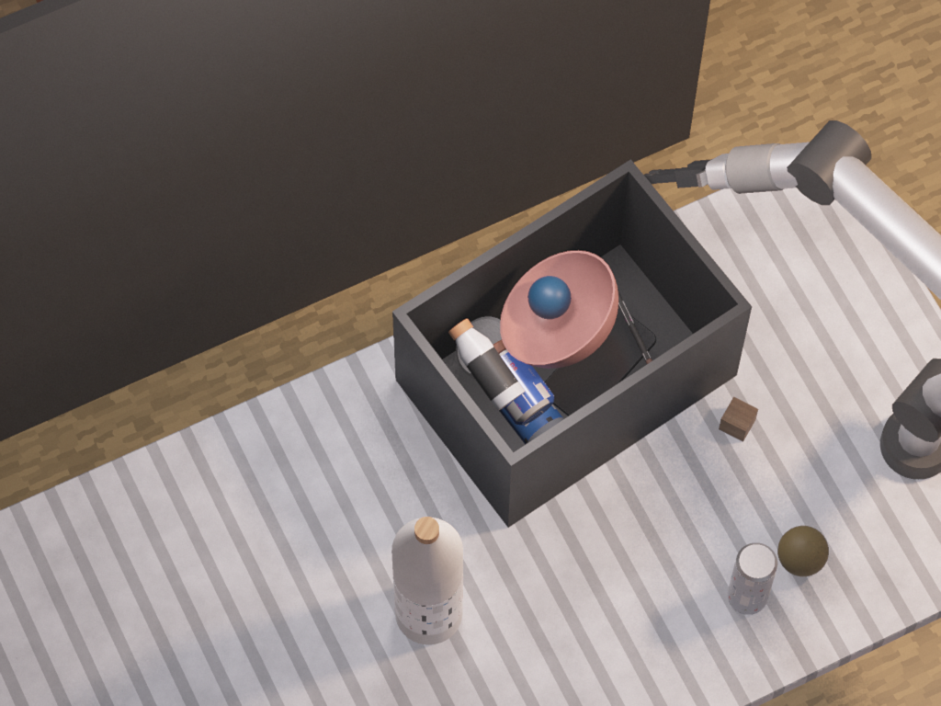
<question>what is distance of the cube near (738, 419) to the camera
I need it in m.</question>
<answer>3.90 metres</answer>
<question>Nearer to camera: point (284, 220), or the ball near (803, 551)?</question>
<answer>the ball near (803, 551)</answer>
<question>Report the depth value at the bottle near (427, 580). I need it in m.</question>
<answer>3.59 metres</answer>
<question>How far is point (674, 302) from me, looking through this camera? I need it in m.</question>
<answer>3.98 metres</answer>
